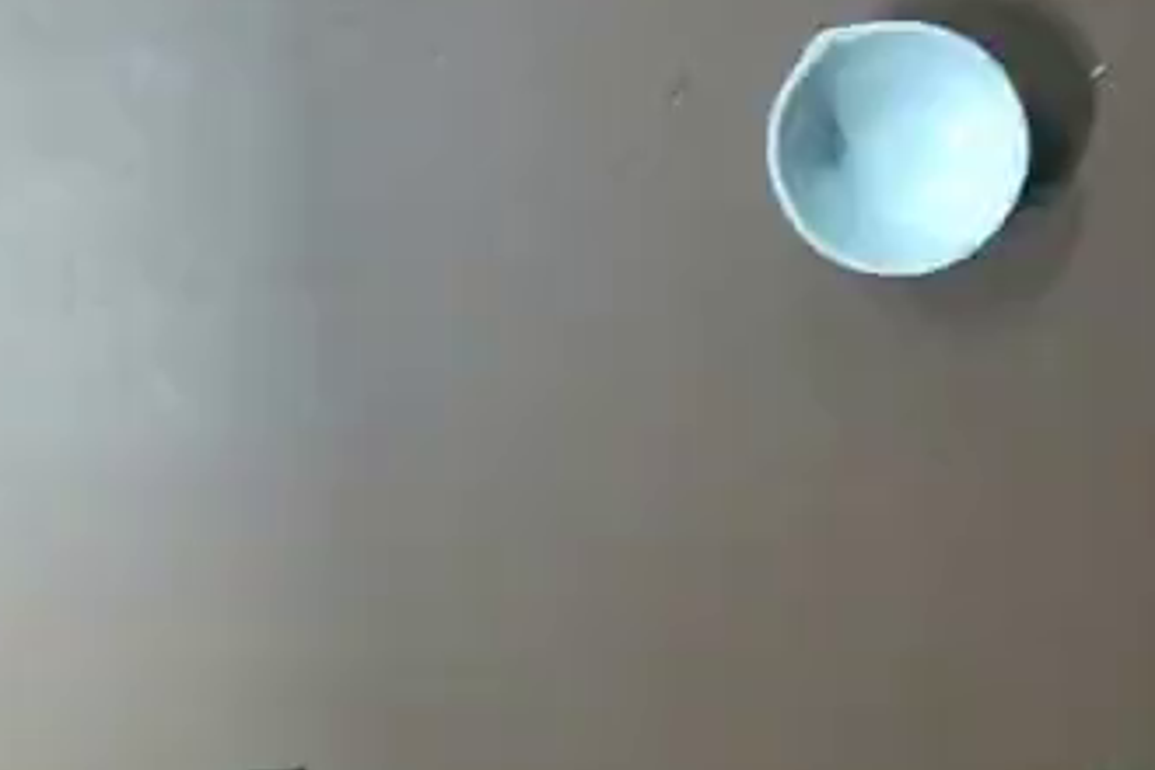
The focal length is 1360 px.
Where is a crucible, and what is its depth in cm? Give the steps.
Position in the image: (901, 148)
Edge pixels: (768, 150), (1030, 150)
Size in the image = 1030 - 768 = 262 px
True size ≈ 6.7 cm
Depth = focal length * true size / size in the image = 1360 * 6.7 / 262 = 34.8 cm
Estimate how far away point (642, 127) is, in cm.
37.2
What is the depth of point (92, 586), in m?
0.442
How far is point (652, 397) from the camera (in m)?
0.400
